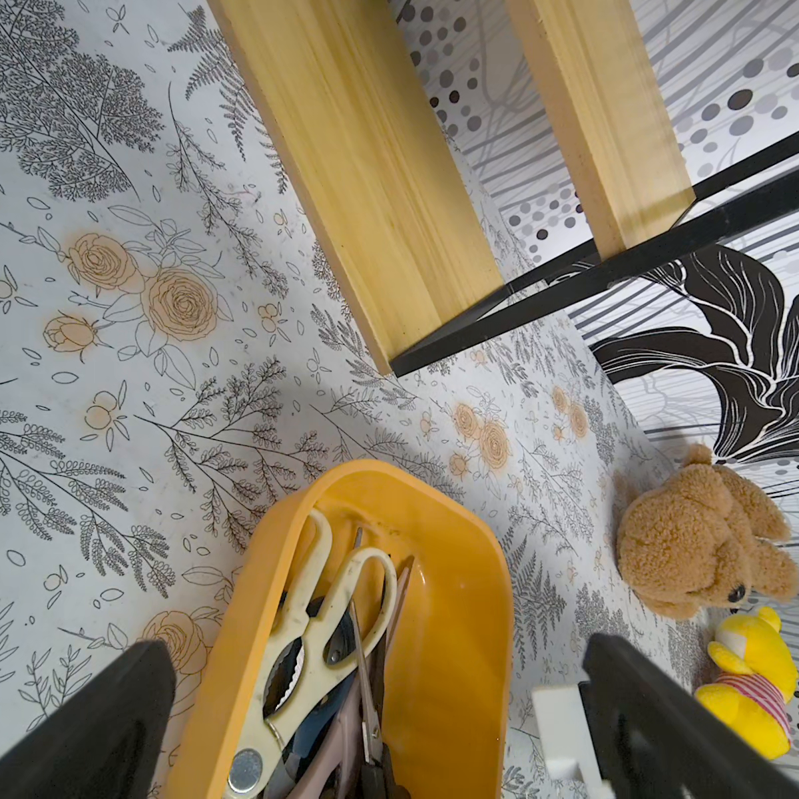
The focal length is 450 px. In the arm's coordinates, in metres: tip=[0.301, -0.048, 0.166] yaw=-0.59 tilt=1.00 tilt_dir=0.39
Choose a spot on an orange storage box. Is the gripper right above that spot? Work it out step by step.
Orange storage box: at (449, 670)
Going straight down, the gripper lands at: (149, 600)
Offset right in the image ≈ 0.172 m
Offset up in the image ≈ -0.045 m
Image right, in the arm's axes = (cos(yaw), sin(yaw)) = (cos(-0.59), sin(-0.59)) = (0.831, -0.556)
Image up, in the arm's axes = (-sin(yaw), cos(yaw)) = (0.556, 0.831)
Move = offset right · image right + offset up · image up = 0.172 · (0.831, -0.556) + (-0.045) · (0.556, 0.831) = (0.118, -0.133) m
New position = tip + move = (0.301, -0.048) + (0.118, -0.133) = (0.419, -0.181) m
Length of the move = √(0.118² + (-0.133)²) = 0.178 m
Lined up (within 0.02 m)? 0.178 ≥ 0.02, so no
